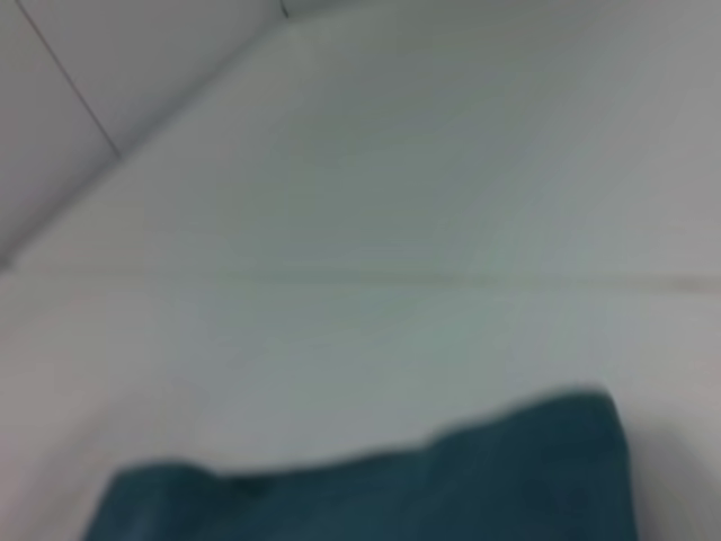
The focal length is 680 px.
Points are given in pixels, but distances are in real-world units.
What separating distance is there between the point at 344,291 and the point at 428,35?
1.686ft

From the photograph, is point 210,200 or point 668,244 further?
point 210,200

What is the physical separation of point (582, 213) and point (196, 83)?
72.0cm

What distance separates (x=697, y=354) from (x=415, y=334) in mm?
156

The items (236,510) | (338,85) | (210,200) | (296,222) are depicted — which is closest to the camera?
(236,510)

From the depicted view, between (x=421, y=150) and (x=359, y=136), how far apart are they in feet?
0.352

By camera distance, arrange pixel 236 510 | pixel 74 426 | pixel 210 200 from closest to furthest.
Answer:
pixel 236 510, pixel 74 426, pixel 210 200

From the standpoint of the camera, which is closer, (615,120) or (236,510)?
(236,510)

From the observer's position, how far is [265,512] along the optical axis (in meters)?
0.337

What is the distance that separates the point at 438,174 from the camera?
0.567 m

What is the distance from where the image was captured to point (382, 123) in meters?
0.705

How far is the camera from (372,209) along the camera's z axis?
56.5 centimetres

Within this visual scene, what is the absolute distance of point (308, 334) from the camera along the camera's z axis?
45.9 cm

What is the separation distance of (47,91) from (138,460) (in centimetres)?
58.6

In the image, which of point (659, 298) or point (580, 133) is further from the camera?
point (580, 133)

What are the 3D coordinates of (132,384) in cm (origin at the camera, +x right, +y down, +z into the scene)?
(-17.0, 8.1, 49.8)

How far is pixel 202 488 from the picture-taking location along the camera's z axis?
36.3 centimetres

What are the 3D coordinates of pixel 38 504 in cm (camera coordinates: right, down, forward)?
(-20.3, 14.3, 42.7)

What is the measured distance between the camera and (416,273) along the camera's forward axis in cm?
46.6

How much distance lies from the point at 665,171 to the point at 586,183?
50 millimetres

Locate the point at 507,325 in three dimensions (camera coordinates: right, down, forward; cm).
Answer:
(8.0, 2.9, 38.9)

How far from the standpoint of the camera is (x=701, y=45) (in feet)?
1.846

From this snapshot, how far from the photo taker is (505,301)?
0.406 m
